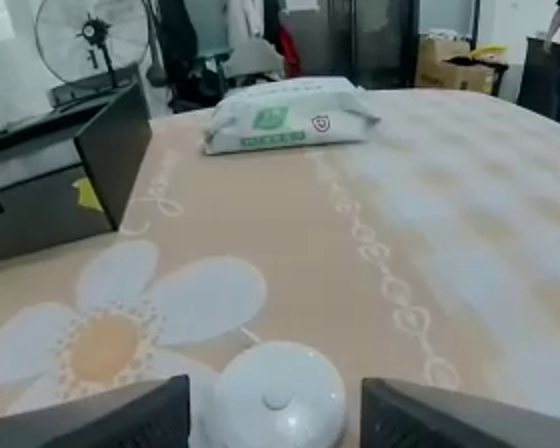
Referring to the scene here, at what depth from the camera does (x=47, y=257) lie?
205 millimetres

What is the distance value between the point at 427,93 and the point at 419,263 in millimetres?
461

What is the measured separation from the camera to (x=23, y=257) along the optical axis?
208 millimetres

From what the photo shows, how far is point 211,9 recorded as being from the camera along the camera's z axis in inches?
94.88

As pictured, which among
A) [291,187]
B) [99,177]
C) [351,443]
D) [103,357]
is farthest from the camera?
[291,187]

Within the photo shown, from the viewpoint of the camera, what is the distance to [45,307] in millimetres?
162

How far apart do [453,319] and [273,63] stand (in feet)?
7.953

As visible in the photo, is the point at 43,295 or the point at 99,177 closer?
the point at 43,295

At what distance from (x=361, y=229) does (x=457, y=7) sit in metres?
4.271

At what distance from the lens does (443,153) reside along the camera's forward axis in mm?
290

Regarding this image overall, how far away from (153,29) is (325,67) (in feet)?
5.782

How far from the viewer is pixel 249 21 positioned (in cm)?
215.2

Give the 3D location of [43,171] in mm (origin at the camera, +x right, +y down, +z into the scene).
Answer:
(-178, -41, 191)

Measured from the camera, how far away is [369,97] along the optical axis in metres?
0.485

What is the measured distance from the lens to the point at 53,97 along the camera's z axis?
2074 millimetres

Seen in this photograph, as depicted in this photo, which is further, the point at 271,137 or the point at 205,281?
the point at 271,137

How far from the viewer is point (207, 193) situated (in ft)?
0.850

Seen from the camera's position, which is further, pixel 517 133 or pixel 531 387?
pixel 517 133

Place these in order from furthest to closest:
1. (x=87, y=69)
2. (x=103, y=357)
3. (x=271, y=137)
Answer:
(x=87, y=69) → (x=271, y=137) → (x=103, y=357)

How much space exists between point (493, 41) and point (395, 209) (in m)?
4.145

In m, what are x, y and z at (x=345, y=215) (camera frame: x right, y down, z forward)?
(0.047, -0.006, 0.215)

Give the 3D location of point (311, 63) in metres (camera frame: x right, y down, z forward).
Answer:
(0.335, -1.702, 3.000)

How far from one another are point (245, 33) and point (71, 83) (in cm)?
147.6
